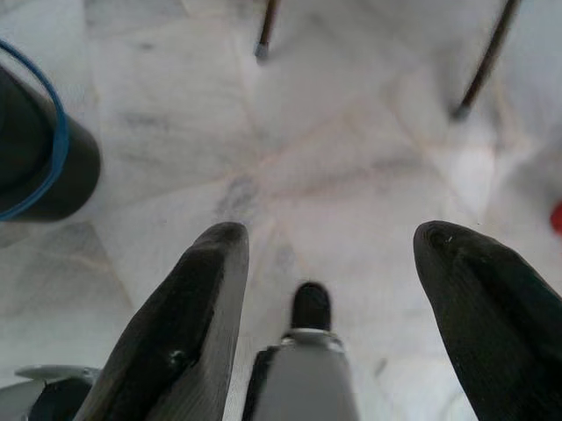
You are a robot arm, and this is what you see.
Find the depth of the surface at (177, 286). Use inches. 2.5
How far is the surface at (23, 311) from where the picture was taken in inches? 26.2
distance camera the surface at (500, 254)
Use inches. 2.8
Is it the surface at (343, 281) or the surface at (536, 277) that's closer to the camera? surface at (536, 277)
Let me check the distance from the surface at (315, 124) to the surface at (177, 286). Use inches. 25.7
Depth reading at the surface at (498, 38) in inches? 23.2
